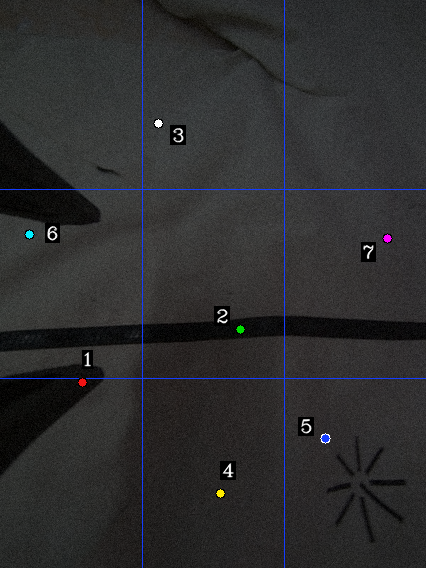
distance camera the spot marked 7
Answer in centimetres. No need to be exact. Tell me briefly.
I'd say 18 cm.
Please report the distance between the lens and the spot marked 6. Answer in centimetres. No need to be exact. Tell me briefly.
The camera is 17 cm from the spot marked 6.
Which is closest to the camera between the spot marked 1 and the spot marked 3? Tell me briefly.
The spot marked 1 is nearer.
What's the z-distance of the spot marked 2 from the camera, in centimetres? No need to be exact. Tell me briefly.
Somewhere near 17 cm.
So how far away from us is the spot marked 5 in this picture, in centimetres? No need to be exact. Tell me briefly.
Roughly 15 cm from the viewpoint.
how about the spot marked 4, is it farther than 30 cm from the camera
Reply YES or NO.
NO
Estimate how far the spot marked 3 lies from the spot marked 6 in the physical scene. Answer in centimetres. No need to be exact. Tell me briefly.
They're about 13 cm apart.
